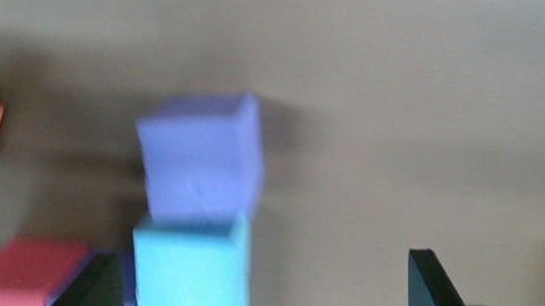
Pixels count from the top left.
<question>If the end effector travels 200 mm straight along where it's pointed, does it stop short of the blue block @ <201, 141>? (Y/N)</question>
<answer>N.</answer>
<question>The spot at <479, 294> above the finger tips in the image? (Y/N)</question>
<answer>N.</answer>
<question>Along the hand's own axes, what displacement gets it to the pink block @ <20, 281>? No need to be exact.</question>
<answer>164 mm left, 82 mm down, 134 mm forward.</answer>
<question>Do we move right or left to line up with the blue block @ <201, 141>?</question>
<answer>Left.</answer>
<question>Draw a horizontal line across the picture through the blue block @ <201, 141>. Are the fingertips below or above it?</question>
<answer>Below.</answer>
